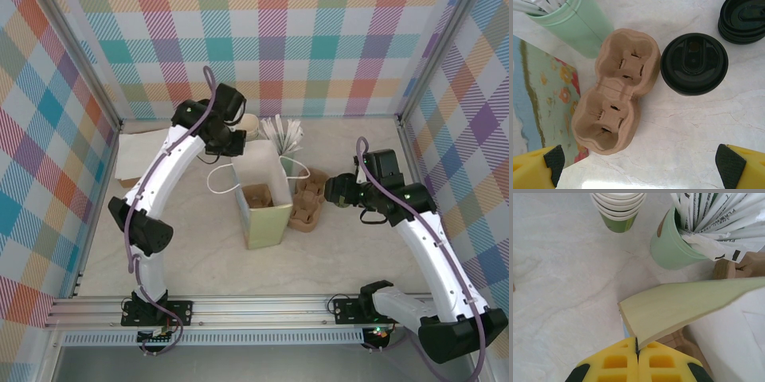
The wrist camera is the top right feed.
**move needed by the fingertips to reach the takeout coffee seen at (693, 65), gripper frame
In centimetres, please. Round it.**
right: 7 / up: 2 / forward: 13

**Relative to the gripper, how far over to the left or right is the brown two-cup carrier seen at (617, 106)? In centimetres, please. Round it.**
left: 4

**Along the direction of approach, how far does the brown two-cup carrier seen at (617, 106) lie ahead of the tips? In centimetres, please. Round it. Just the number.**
17

